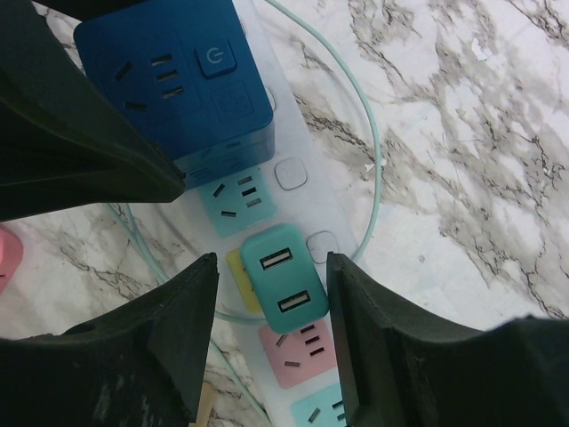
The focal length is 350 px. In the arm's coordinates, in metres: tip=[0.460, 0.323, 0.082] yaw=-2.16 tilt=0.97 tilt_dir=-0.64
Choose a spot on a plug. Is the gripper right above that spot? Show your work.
Plug: pixel (276, 257)
Going straight down, the gripper lands at: (273, 261)
Error right in the image ~ 0.001 m
Error up in the image ~ 0.002 m
Image right, in the arm's axes = (cos(yaw), sin(yaw)) = (cos(-2.16), sin(-2.16)) = (-0.556, -0.831)
Image up, in the arm's axes = (-sin(yaw), cos(yaw)) = (0.831, -0.556)
Move = error right * image right + error up * image up = 0.001 * (-0.556, -0.831) + 0.002 * (0.831, -0.556) = (0.001, -0.002) m
New position = tip + move = (0.460, 0.323) + (0.001, -0.002) = (0.461, 0.321) m
Distance to move = sqrt(0.001**2 + (-0.002)**2) = 0.002 m
Lined up (within 0.02 m)? 0.002 < 0.02, so yes
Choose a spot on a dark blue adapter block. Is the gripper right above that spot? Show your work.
Dark blue adapter block: pixel (171, 61)
Going straight down, the gripper lands at: (273, 261)
Error right in the image ~ -0.036 m
Error up in the image ~ 0.072 m
Image right, in the arm's axes = (cos(yaw), sin(yaw)) = (cos(-2.16), sin(-2.16)) = (-0.556, -0.831)
Image up, in the arm's axes = (-sin(yaw), cos(yaw)) = (0.831, -0.556)
Move = error right * image right + error up * image up = -0.036 * (-0.556, -0.831) + 0.072 * (0.831, -0.556) = (0.080, -0.010) m
New position = tip + move = (0.460, 0.323) + (0.080, -0.010) = (0.540, 0.313) m
Distance to move = sqrt(0.080**2 + (-0.010)**2) = 0.081 m
Lined up (within 0.02 m)? 0.081 >= 0.02, so no
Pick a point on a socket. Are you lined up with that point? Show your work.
Socket: pixel (300, 355)
Going straight down, the gripper lands at: (273, 261)
Error right in the image ~ 0.014 m
Error up in the image ~ -0.048 m
Image right, in the arm's axes = (cos(yaw), sin(yaw)) = (cos(-2.16), sin(-2.16)) = (-0.556, -0.831)
Image up, in the arm's axes = (-sin(yaw), cos(yaw)) = (0.831, -0.556)
Move = error right * image right + error up * image up = 0.014 * (-0.556, -0.831) + (-0.048) * (0.831, -0.556) = (-0.048, 0.015) m
New position = tip + move = (0.460, 0.323) + (-0.048, 0.015) = (0.412, 0.338) m
Distance to move = sqrt((-0.048)**2 + 0.015**2) = 0.050 m
Lined up (within 0.02 m)? 0.050 >= 0.02, so no
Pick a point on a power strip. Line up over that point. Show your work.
Power strip: pixel (293, 181)
Going straight down, the gripper lands at: (273, 261)
Error right in the image ~ 0.012 m
Error up in the image ~ 0.041 m
Image right, in the arm's axes = (cos(yaw), sin(yaw)) = (cos(-2.16), sin(-2.16)) = (-0.556, -0.831)
Image up, in the arm's axes = (-sin(yaw), cos(yaw)) = (0.831, -0.556)
Move = error right * image right + error up * image up = 0.012 * (-0.556, -0.831) + 0.041 * (0.831, -0.556) = (0.027, -0.033) m
New position = tip + move = (0.460, 0.323) + (0.027, -0.033) = (0.487, 0.290) m
Distance to move = sqrt(0.027**2 + (-0.033)**2) = 0.043 m
Lined up already (within 0.02 m)? 0.043 >= 0.02, so no
